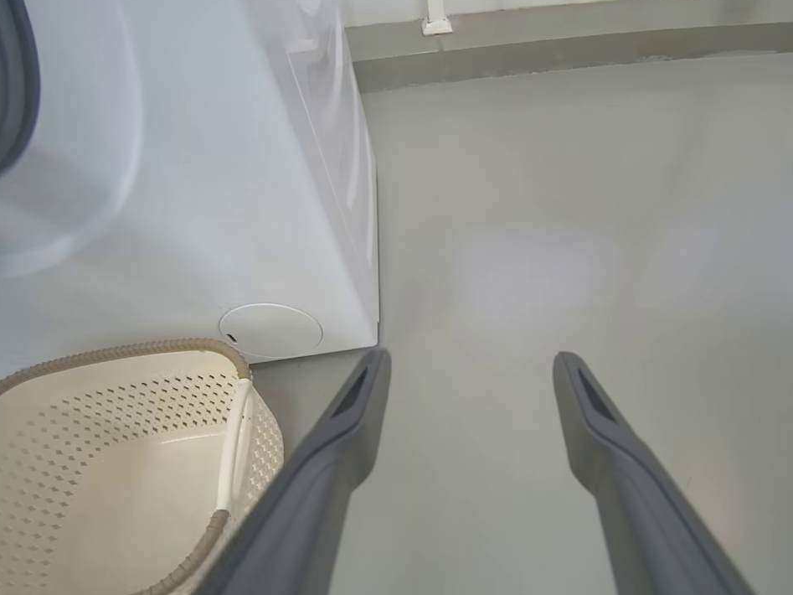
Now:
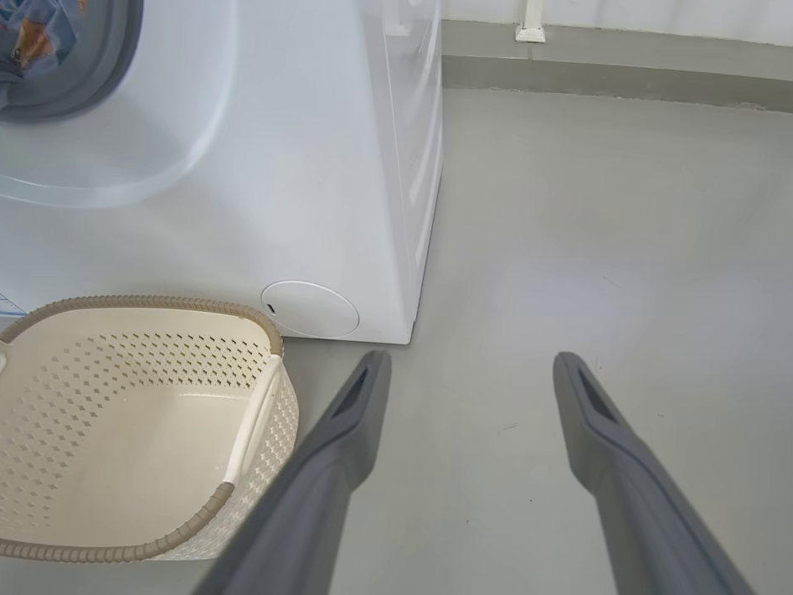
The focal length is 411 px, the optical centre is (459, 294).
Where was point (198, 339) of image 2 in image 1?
[163, 383]
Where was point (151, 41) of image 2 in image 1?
[52, 92]
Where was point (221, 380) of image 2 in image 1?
[196, 419]
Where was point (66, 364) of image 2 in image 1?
[33, 437]
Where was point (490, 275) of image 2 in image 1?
[444, 263]
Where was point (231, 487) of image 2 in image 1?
[226, 513]
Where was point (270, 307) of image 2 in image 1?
[230, 337]
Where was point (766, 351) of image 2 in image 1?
[710, 280]
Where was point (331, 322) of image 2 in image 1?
[295, 338]
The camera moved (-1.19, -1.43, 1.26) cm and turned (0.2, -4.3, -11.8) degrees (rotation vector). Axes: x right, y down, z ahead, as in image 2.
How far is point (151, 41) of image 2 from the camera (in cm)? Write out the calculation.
In image 1: (52, 92)
Lens distortion: too large to triangulate
Depth by eye ≈ 24.9 cm
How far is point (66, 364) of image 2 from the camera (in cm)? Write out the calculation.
In image 1: (33, 437)
Lens distortion: too large to triangulate
Depth by eye ≈ 38.6 cm
